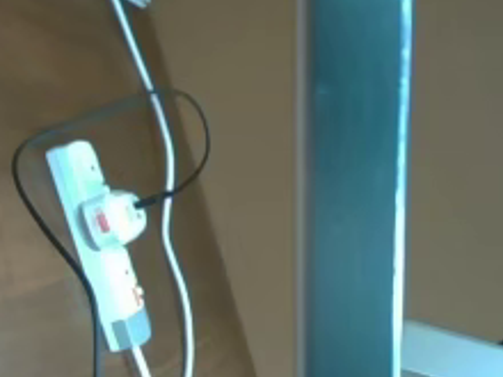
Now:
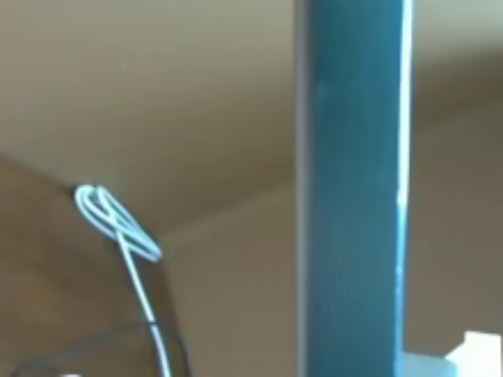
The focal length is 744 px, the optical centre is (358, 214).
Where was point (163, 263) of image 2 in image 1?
[151, 8]
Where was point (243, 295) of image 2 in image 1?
[240, 50]
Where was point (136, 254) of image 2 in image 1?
[124, 0]
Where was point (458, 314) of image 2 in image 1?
[470, 86]
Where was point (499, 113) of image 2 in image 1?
out of view
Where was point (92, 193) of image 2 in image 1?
out of view
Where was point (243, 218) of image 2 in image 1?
out of view
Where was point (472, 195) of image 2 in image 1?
out of view
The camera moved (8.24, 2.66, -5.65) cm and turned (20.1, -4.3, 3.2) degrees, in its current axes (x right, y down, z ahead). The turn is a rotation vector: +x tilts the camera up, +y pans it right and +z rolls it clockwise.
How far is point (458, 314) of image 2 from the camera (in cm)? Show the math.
In image 1: (470, 86)
Lens distortion: small
Without the rotation = (470, 86) rotated by (-20.1, 4.3, -3.2) degrees = (528, 342)
Disparity in x = 528 - 458 = 70 px
Pixels from centre = 528 - 358 = 170 px
Depth = (focal length · move right - pixels from centre · move ahead) / disparity = (744 · 8.24 - 170 · (-5.65)) / 70 = (6130.56 - (-960.5)) / 70 = 7091.06 / 70 = 101.3 cm
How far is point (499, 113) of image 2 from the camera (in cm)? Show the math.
In image 1: out of view, so can't triangulate
Estimated depth ≈ 107.4 cm
